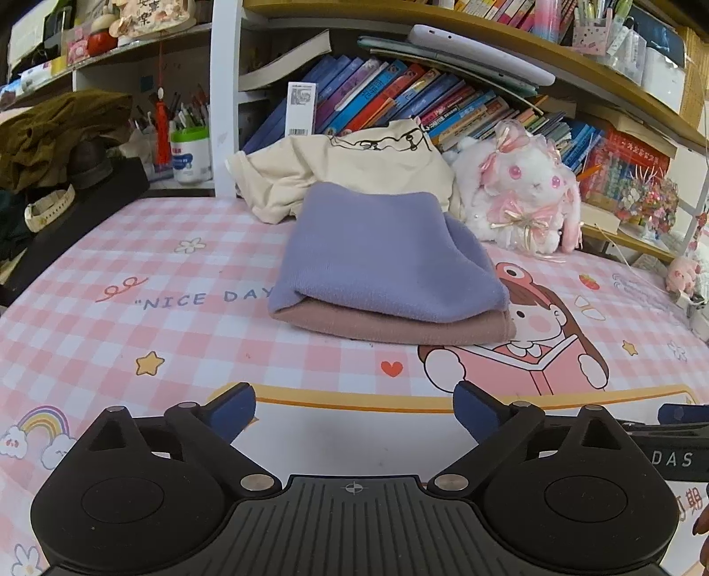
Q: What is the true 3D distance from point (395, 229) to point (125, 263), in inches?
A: 12.3
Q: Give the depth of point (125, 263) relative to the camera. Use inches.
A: 12.6
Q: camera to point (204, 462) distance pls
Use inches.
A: 2.6
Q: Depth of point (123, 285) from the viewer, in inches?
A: 11.4
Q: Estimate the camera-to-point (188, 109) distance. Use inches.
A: 21.0
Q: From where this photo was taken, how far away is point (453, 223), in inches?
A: 13.6
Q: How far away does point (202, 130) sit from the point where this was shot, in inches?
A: 19.0
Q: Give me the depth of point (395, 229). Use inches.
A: 12.4
